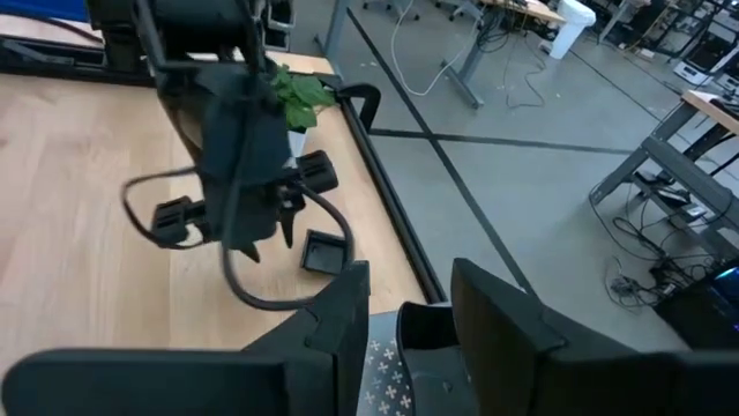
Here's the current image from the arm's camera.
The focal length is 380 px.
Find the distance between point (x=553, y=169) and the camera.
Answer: ~2703 mm.
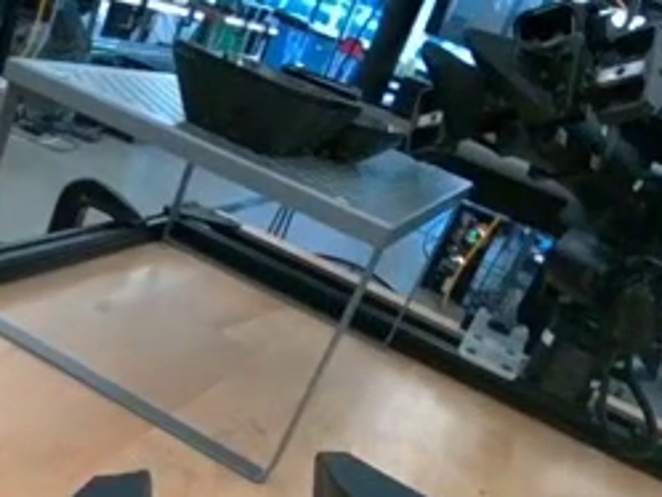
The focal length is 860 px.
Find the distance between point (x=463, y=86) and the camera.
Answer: ~631 mm.
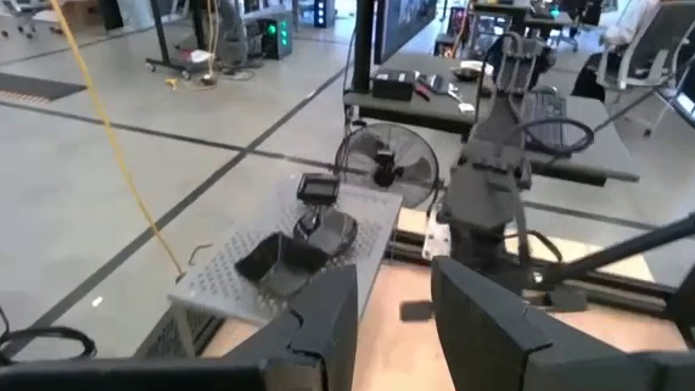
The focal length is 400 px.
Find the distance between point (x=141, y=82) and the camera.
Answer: ~4129 mm.
